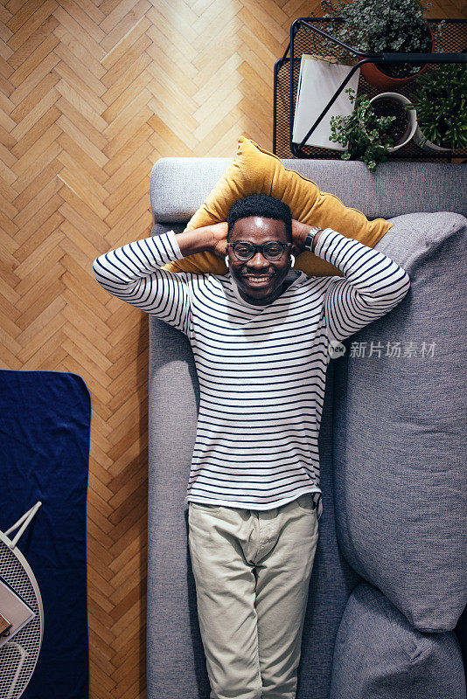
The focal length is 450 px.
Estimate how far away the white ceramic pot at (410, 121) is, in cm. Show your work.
Edge pixels: (384, 92), (404, 146)
Real span: about 20.2 cm
Apparent span = sqrt((404 - 384)^2 + (146 - 92)^2) = 58 px
Depth = focal length * real span / apparent span = 450 * 20.2 / 58 = 156.7 cm
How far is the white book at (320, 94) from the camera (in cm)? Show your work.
Edge pixels: (331, 62), (318, 147)
Real span: about 30.7 cm
Apparent span = sqrt((331 - 318)^2 + (147 - 62)^2) = 86 px
Depth = focal length * real span / apparent span = 450 * 30.7 / 86 = 160.6 cm
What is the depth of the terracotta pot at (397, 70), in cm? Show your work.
Edge pixels: (364, 80), (434, 35)
Real span: about 28.9 cm
Apparent span = sqrt((434 - 364)^2 + (80 - 35)^2) = 83 px
Depth = focal length * real span / apparent span = 450 * 28.9 / 83 = 156.7 cm
